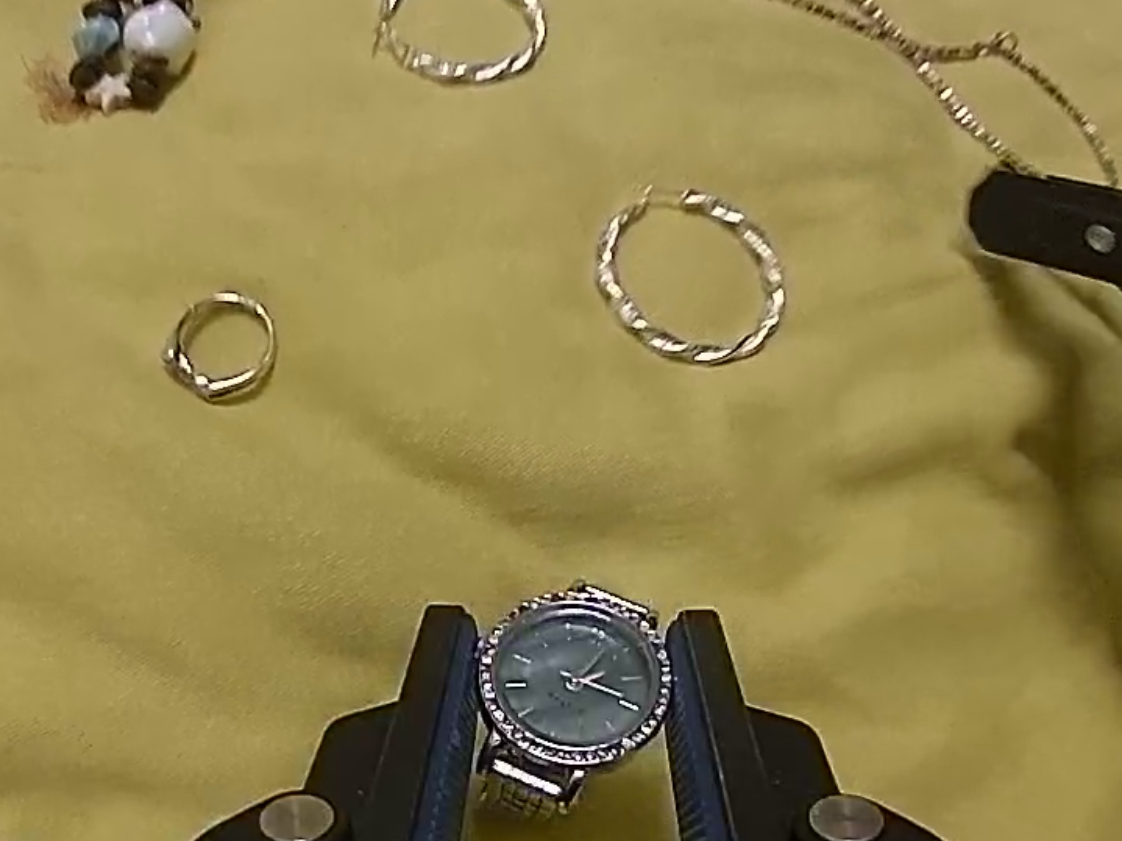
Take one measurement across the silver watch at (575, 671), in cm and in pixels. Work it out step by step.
Physical size ≈ 2.6 cm
Opposite edges: (575, 585), (575, 798)
Size in pixels = 798 - 585 = 213 px
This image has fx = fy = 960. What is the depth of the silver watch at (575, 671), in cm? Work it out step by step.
Distance from the camera = focal length · physical size / size in pixels = 960 · 2.6 / 213 = 11.7 cm
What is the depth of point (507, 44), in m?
0.214
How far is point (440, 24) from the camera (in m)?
0.214
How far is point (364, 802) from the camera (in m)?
0.079
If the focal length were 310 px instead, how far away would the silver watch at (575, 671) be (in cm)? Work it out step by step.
Distance from the camera = focal length · physical size / size in pixels = 310 · 2.6 / 213 = 3.8 cm
